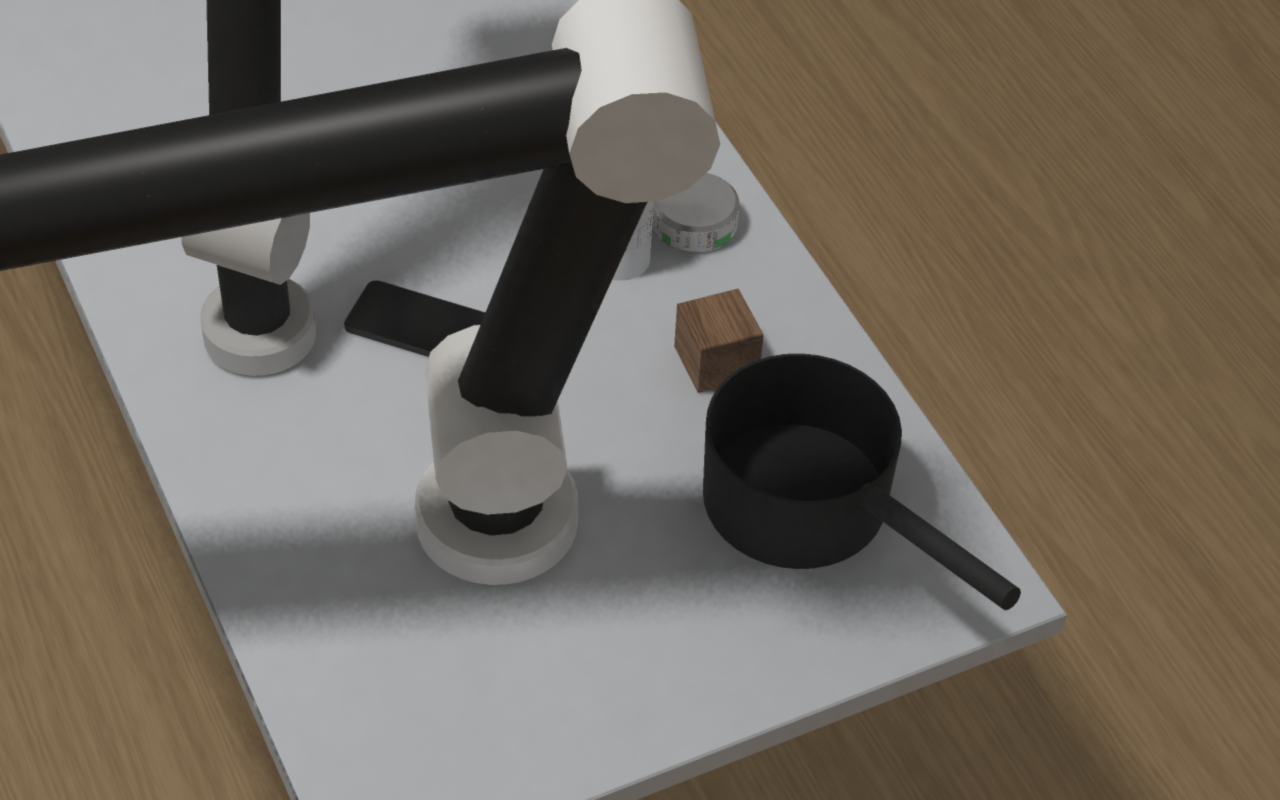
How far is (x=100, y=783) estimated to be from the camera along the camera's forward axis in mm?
2724

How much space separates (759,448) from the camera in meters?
2.19

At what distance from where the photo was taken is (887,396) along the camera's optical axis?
2.12 meters

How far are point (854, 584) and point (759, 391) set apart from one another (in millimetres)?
197

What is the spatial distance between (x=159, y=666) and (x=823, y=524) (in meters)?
1.07

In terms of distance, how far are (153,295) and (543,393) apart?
52.5 cm

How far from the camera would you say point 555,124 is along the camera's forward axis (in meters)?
1.73

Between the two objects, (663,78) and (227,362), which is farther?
(227,362)

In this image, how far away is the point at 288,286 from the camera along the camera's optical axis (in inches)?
89.06

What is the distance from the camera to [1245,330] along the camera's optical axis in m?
3.24

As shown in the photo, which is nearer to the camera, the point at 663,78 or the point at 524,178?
the point at 663,78

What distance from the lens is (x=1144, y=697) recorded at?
2.85m

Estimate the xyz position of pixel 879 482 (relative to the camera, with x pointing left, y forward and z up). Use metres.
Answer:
(-0.204, 2.059, -0.070)

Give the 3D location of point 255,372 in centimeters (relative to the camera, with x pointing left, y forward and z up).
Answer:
(35.3, 222.6, 2.5)

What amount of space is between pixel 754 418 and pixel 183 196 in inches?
25.57

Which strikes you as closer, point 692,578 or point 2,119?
point 692,578

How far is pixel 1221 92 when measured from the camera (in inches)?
139.62
